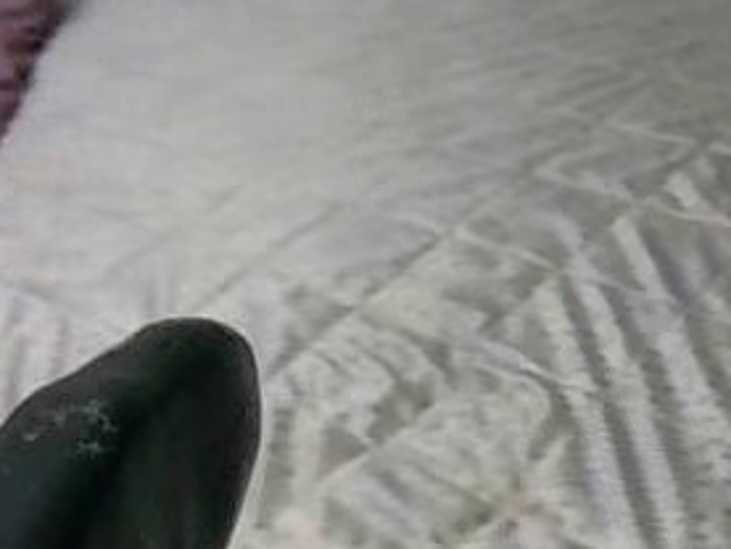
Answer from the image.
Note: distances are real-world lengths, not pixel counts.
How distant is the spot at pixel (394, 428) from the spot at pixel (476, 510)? As the crow flies, the spot at pixel (476, 510) to the spot at pixel (394, 428) is 8.3 cm.
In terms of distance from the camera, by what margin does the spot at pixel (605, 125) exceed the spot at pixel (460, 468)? Seen from the camera, the spot at pixel (605, 125) lies further off than the spot at pixel (460, 468) by about 27.1 cm.
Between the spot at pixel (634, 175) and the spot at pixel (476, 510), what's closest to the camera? Between the spot at pixel (634, 175) and the spot at pixel (476, 510), the one more in the foreground is the spot at pixel (476, 510).
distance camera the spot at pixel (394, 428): The spot at pixel (394, 428) has a depth from the camera of 62.1 cm.
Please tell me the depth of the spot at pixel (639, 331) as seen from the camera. The spot at pixel (639, 331) sits 64.4 cm from the camera.
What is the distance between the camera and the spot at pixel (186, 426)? Along the camera's viewing axis, the spot at pixel (186, 426) is 8.8 cm out.
